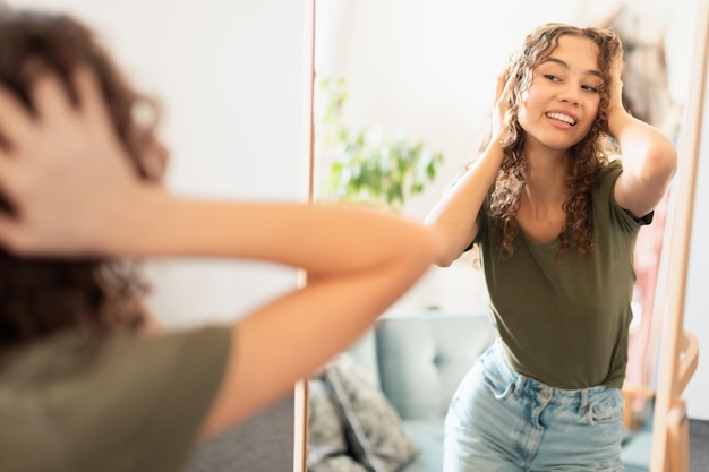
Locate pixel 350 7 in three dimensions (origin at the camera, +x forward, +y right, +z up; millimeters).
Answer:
(1449, -7, 431)

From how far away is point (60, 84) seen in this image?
0.54 metres

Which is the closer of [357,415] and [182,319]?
[357,415]

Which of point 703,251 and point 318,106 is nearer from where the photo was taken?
point 318,106

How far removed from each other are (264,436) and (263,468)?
0.24 metres

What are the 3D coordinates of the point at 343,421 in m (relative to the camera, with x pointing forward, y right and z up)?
(1.59, -0.02, -0.38)

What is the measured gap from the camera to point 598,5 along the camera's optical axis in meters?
1.29

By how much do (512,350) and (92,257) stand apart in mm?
803

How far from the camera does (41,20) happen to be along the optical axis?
57cm

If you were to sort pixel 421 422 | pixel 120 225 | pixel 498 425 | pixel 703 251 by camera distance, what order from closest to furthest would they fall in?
pixel 120 225 → pixel 498 425 → pixel 421 422 → pixel 703 251

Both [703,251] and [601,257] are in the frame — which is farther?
[703,251]

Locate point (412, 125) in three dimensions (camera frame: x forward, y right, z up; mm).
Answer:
(1459, 111, 210)

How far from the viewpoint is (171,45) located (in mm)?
2920

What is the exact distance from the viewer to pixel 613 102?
122cm

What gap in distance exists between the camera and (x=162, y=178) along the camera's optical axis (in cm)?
65

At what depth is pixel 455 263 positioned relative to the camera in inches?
53.9

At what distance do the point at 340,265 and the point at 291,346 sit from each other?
0.25 ft

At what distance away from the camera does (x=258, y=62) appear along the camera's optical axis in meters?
3.05

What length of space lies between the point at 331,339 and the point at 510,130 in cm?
74

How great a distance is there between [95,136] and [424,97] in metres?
0.99

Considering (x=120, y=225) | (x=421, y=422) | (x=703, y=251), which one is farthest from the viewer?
(x=703, y=251)

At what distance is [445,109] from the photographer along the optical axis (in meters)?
1.42

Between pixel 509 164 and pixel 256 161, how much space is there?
6.46 feet
